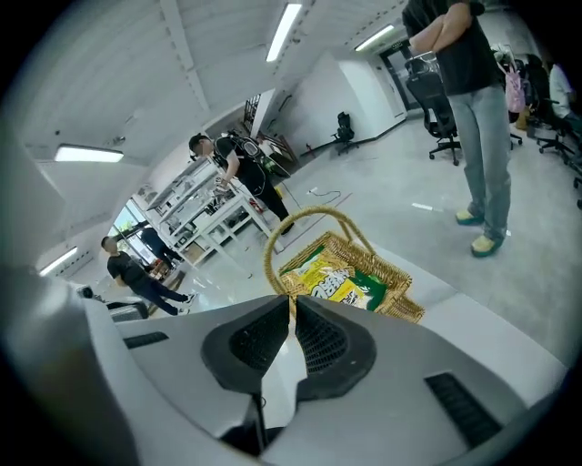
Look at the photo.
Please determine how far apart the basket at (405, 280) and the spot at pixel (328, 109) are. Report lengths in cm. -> Roughly 499.2 centimeters.
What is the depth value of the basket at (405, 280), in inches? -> Depth: 5.6 inches.
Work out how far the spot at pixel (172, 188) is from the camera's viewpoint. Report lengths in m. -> Estimated at 2.294 meters.
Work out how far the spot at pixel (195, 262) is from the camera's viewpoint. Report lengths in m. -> The camera is 2.806 meters from the spot at pixel (195, 262).
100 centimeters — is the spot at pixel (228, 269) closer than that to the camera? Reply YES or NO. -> NO.
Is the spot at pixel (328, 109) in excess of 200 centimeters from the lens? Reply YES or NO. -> YES.
